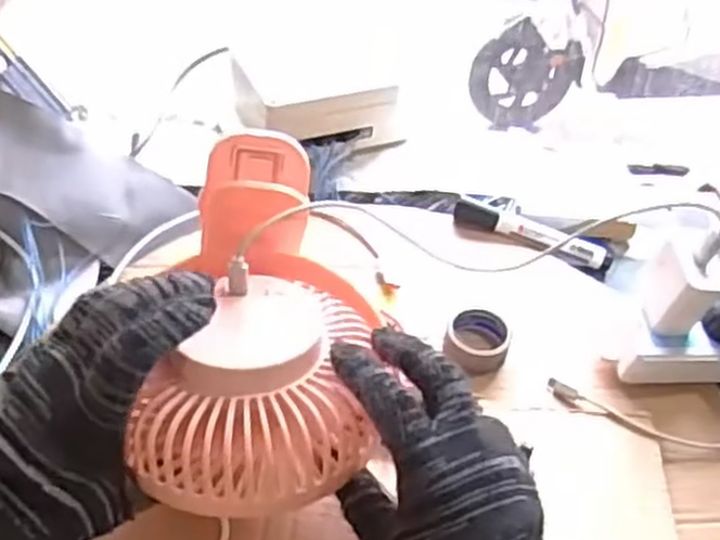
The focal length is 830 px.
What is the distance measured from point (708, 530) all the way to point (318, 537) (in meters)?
0.225

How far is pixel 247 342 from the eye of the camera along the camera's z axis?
0.411m

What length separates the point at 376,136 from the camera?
0.705 m

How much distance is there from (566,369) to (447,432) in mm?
201

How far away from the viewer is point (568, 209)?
69.7cm

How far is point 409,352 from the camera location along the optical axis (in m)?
0.411

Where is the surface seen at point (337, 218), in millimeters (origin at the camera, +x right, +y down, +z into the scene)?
(-16, -37, 632)

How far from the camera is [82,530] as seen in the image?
1.261 feet

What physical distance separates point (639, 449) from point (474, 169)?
292mm

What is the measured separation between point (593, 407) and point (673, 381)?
61 millimetres

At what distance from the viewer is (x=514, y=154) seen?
28.47 inches

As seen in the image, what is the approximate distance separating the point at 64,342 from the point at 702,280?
1.205 ft

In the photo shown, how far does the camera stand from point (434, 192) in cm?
65.8

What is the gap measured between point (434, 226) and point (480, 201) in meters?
0.042

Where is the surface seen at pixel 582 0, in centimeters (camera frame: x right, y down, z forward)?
(65.6, -78.2, 247.8)

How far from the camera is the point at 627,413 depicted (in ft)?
1.719

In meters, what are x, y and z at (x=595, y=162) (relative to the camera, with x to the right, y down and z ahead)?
(0.208, -0.093, 0.730)

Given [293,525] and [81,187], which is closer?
[293,525]

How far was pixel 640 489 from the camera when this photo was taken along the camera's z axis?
482mm
